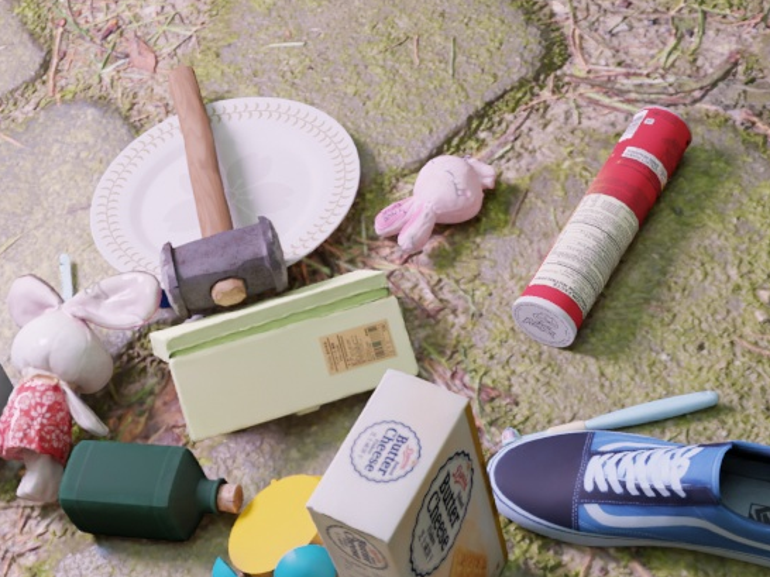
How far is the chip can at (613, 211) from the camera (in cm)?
101.0
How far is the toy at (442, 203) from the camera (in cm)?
107.3
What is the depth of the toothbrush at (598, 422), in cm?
93.0
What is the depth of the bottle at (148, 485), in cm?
96.6
